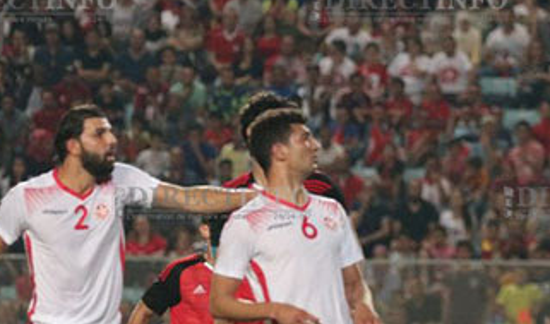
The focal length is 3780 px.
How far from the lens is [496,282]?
29.2 meters

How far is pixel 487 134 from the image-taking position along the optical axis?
1460 inches

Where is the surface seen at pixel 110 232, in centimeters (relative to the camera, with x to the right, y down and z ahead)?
(-78, 33, 1785)

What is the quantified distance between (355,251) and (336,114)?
2069cm

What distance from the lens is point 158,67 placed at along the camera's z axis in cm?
3978

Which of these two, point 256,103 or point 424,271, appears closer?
point 256,103

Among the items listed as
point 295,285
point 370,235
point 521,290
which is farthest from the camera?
point 370,235

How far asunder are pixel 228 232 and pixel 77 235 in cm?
127

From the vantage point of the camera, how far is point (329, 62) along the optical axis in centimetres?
3885

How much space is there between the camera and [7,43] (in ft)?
133

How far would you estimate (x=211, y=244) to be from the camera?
19969 mm

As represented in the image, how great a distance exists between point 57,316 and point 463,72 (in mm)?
21369

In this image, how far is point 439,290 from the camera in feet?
96.4

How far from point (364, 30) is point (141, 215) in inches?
263

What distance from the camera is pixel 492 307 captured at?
29225 millimetres

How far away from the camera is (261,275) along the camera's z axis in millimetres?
16638

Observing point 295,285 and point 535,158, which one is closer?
point 295,285

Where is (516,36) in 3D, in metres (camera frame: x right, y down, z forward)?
(2.51, -1.30, 39.34)

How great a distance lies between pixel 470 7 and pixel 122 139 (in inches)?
169

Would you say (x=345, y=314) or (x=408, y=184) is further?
(x=408, y=184)

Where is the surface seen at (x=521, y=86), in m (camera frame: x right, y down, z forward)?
(2.53, -0.77, 38.77)

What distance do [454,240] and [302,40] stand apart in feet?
19.3

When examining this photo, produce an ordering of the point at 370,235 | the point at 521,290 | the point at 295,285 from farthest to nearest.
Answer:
the point at 370,235 > the point at 521,290 > the point at 295,285
